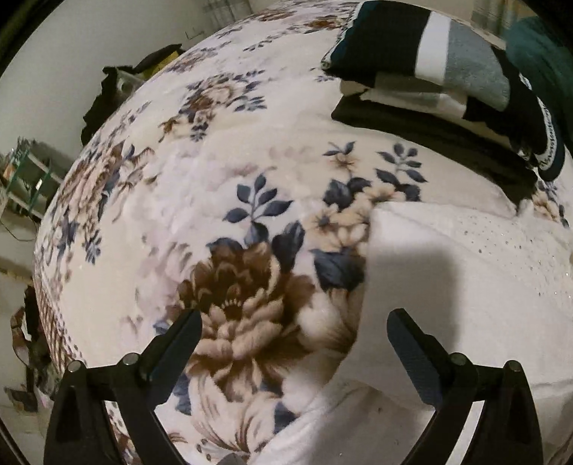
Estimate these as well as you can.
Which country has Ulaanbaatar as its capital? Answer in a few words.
Mongolia
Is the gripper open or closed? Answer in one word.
Open
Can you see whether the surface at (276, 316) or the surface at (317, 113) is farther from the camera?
the surface at (317, 113)
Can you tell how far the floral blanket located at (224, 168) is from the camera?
0.255 metres
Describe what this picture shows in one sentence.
Two dark gripper fingers reach over a floral-patterned bedspread with a white piece of clothing on it and a stack of folded dark, grey and white fabrics behind.
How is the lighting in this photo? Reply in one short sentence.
The scene is brightly lit, with soft shadows falling on the white cloth.
